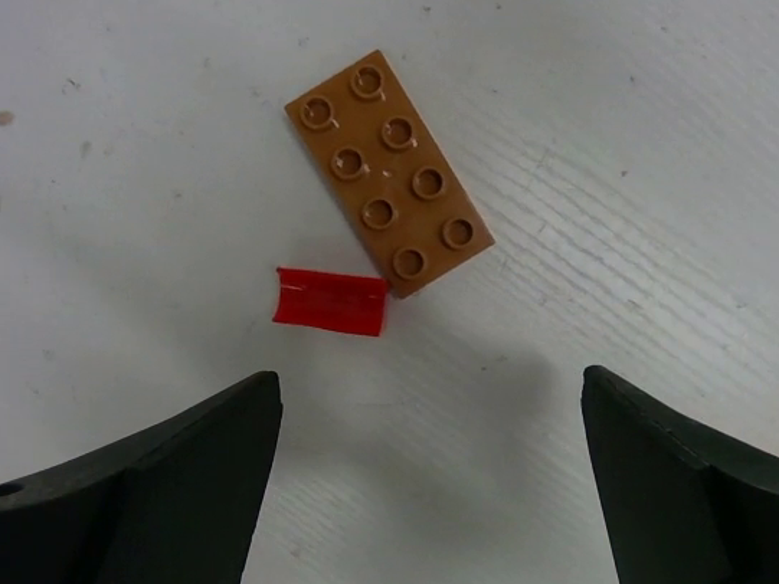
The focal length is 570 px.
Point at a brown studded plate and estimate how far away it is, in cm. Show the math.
Pixel: (408, 206)
Edges: (331, 78), (446, 271)
Apparent size = sqrt((446 - 331)^2 + (271 - 78)^2) = 225 px
Actual size ≈ 6.2 cm
Depth = focal length * actual size / apparent size = 570 * 6.2 / 225 = 15.7 cm
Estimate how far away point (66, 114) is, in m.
0.163
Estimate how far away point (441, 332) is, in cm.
17.1
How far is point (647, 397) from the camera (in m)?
0.116
